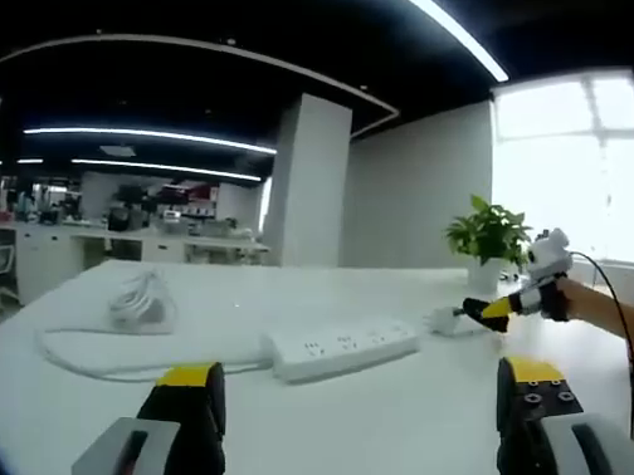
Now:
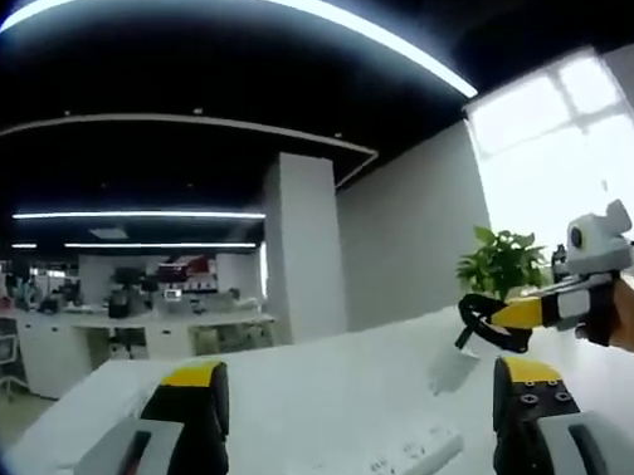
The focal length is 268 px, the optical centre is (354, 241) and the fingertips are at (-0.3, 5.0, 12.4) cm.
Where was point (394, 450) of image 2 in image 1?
[360, 334]
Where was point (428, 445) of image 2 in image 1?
[388, 337]
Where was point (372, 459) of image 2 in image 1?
[340, 334]
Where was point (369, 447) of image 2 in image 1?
[340, 328]
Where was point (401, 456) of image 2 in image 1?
[364, 338]
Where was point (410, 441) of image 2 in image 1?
[374, 332]
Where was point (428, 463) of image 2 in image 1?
[387, 348]
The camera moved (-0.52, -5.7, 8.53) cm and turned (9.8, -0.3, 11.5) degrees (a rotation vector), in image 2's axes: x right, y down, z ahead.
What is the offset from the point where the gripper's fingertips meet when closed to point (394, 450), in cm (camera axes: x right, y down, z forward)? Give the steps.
Match in image 1: (360, 334)
Lens distortion: too large to triangulate
Depth ~ 22.0 cm
Right of the camera ~ 4.3 cm
Down from the camera ~ 22.4 cm
From the fingertips = (right, down, depth) - fingertips = (4.3, 22.4, 22.0) - (-0.3, 5.0, 12.4) = (4.6, 17.4, 9.6) cm
If I closed now, would that point be between the fingertips? no
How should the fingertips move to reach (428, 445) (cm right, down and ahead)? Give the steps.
Match in image 1: (388, 337)
Lens distortion: too large to triangulate
Depth ~ 22.5 cm
Right of the camera ~ 8.2 cm
Down from the camera ~ 22.7 cm
From the fingertips = (right, down, depth) - fingertips = (8.2, 22.7, 22.5) - (-0.3, 5.0, 12.4) = (8.5, 17.7, 10.1) cm
If I closed now, would that point be between the fingertips? no
